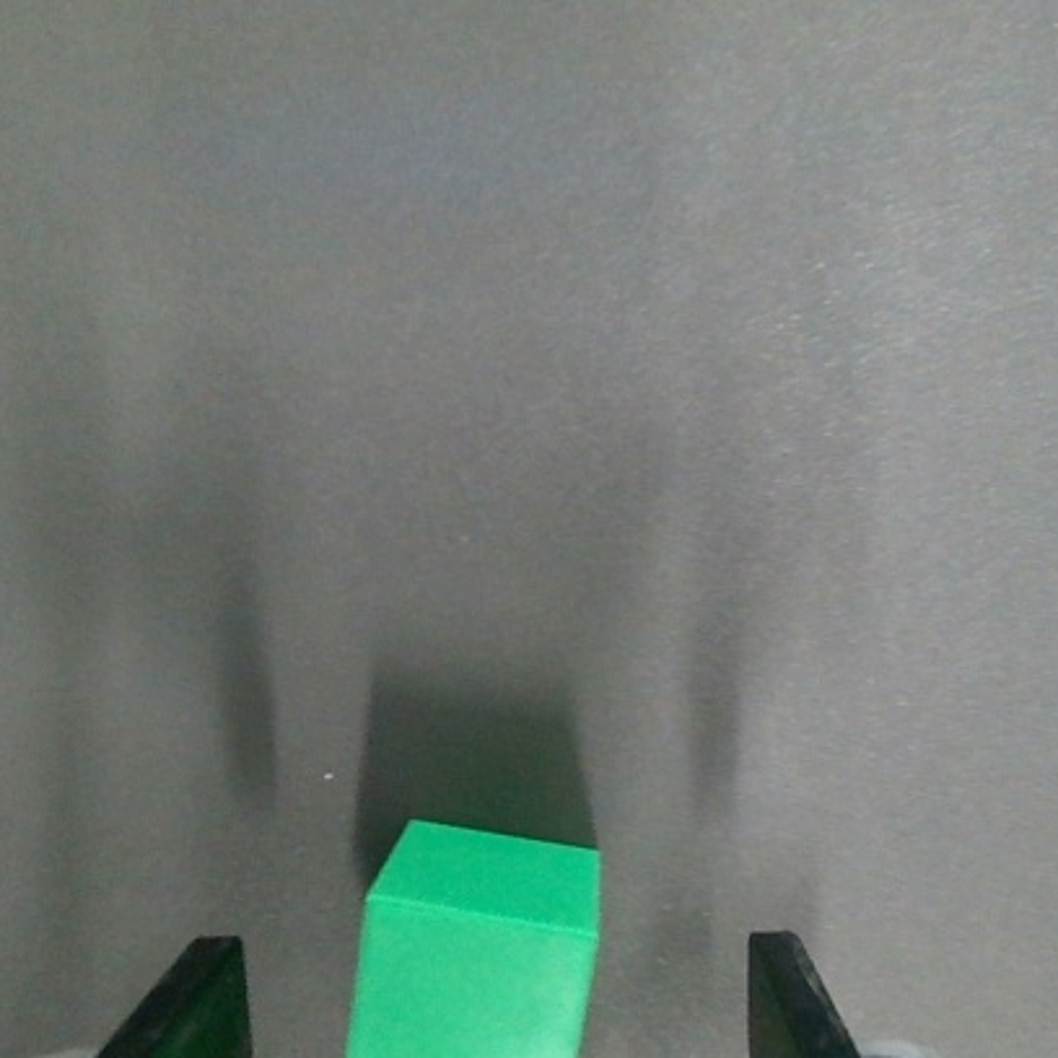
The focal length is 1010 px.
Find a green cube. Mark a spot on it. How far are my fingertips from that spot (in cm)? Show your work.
Where the fingertips would meet: at (499, 1013), depth ≈ 16.4 cm
Green cube: at (483, 921), depth ≈ 14.8 cm
Forward = object depth − fingertip depth = 14.8 − 16.4 = -1.6 cm
Right of the fingertips ≈ -0.1 cm
Down from the fingertips ≈ -2.0 cm
Total distance = √(forward² + right² + down²) = √((-1.6)² + (-0.1)² + (-2.0)²) = 2.6 cm
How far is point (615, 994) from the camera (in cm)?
18.1
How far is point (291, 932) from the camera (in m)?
0.182
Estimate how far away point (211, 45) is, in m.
0.161
